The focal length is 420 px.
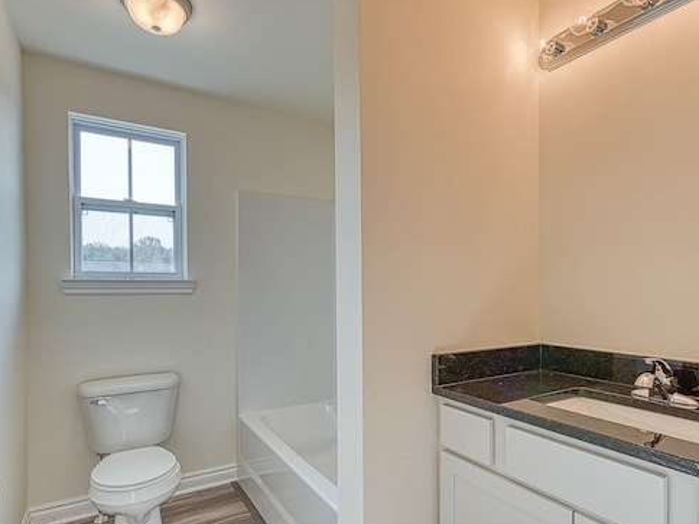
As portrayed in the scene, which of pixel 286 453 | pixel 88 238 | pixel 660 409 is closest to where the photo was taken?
pixel 660 409

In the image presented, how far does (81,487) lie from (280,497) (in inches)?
46.2

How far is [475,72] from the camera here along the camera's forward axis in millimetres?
1540

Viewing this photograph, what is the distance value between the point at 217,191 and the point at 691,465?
2.56 meters

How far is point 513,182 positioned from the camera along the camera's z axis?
166 centimetres

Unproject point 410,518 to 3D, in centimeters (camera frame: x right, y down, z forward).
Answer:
(21, 85, 131)

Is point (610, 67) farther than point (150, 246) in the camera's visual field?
No

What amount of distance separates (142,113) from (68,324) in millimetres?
1243

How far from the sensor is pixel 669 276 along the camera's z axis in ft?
4.35

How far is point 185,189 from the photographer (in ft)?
8.49

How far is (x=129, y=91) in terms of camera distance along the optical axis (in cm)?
248

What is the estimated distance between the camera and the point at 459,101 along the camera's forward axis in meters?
1.50

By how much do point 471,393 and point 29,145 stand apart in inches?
95.7

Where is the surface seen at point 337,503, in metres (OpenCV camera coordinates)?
(-0.04, 0.88, 1.45)

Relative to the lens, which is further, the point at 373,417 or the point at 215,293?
the point at 215,293

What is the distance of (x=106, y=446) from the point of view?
216cm

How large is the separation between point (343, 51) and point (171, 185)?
1657 mm

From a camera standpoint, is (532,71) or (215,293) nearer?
(532,71)

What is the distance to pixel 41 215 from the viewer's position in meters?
2.23

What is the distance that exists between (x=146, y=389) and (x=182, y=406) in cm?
33

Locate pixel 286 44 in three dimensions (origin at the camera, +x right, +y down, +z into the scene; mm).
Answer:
(-301, -1056, 2134)

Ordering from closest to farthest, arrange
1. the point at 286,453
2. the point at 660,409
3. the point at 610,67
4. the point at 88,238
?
the point at 660,409
the point at 610,67
the point at 286,453
the point at 88,238

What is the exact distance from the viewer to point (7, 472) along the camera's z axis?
5.64ft
